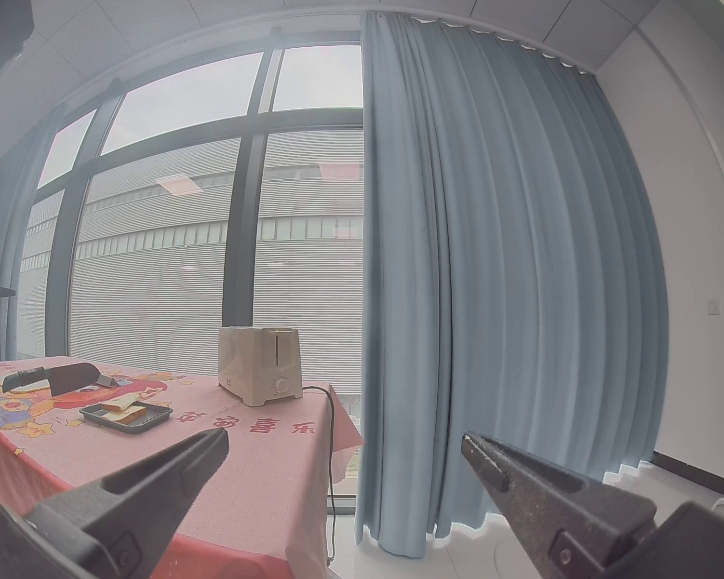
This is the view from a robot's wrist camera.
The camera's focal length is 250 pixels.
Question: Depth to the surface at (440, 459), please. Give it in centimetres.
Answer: 82.0 cm.

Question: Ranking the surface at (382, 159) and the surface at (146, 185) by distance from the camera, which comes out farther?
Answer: The surface at (146, 185).

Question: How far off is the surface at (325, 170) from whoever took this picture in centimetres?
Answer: 114.9 cm.

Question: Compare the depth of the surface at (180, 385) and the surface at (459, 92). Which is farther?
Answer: The surface at (459, 92).

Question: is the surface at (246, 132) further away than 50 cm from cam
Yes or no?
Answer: Yes.

